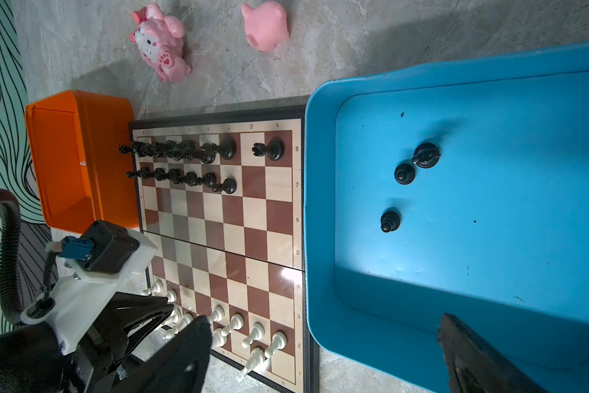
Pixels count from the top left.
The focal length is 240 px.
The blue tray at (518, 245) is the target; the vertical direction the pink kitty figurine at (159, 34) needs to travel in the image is down.
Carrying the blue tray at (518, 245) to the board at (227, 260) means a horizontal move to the left in the frame.
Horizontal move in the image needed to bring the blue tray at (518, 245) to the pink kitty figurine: left.
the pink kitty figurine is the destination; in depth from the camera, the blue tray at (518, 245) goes farther
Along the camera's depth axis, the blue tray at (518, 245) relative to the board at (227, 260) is closer.
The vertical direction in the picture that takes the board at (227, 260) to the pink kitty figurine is up.
